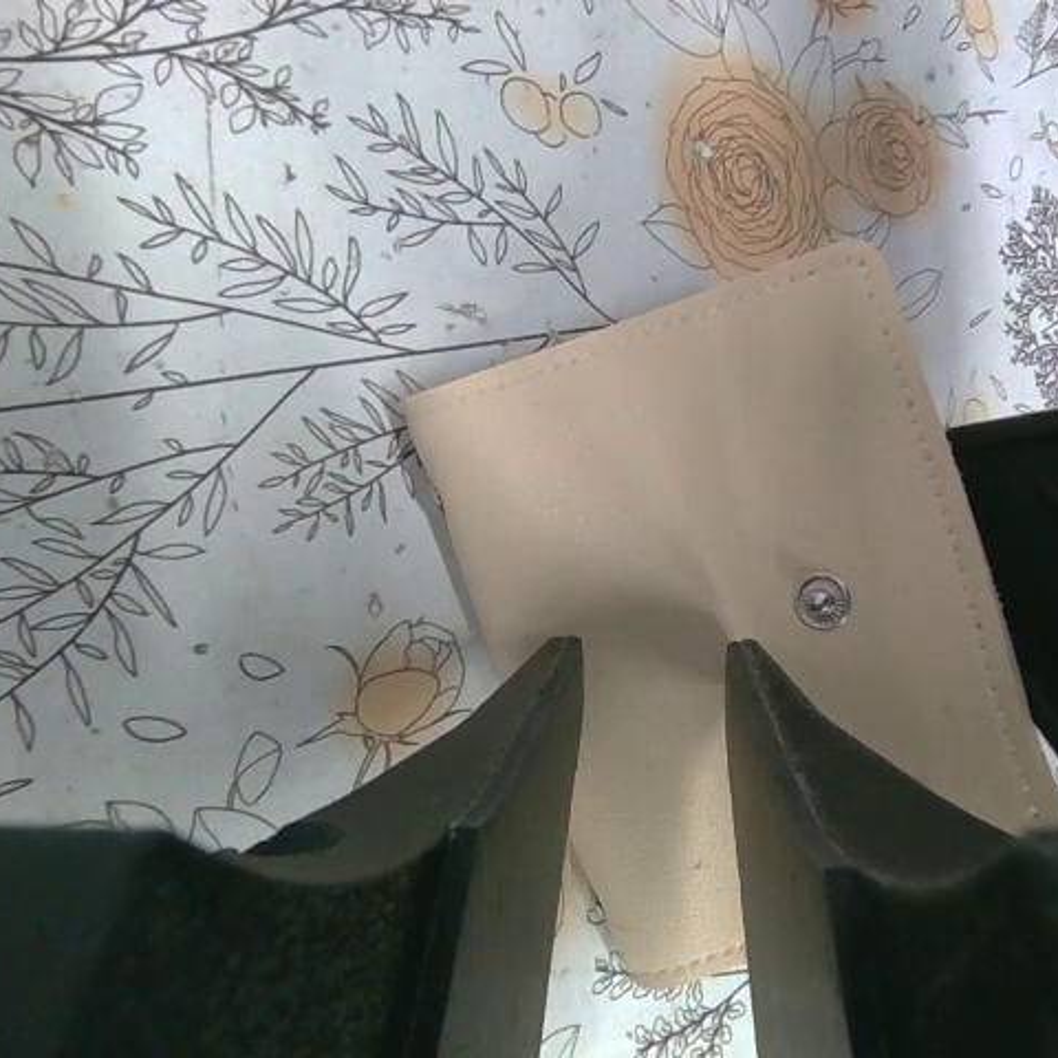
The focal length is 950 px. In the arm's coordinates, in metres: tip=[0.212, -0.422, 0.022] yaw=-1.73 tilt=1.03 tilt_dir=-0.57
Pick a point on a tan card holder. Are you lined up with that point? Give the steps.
Tan card holder: at (693, 472)
Spot straight below the gripper: (638, 655)
Offset right in the picture ≈ 0.005 m
Offset up in the picture ≈ 0.029 m
Picture right, in the arm's axes = (cos(yaw), sin(yaw)) = (cos(-1.73), sin(-1.73)) = (-0.159, -0.987)
Picture up, in the arm's axes = (-sin(yaw), cos(yaw)) = (0.987, -0.159)
Move = offset right * picture right + offset up * picture up = 0.005 * (-0.159, -0.987) + 0.029 * (0.987, -0.159) = (0.028, -0.010) m
Goal = tip + move = (0.212, -0.422) + (0.028, -0.010) = (0.240, -0.432) m
Length of the move = sqrt(0.028^2 + (-0.010)^2) = 0.030 m
Lined up (within 0.02 m)? 0.030 >= 0.02, so no
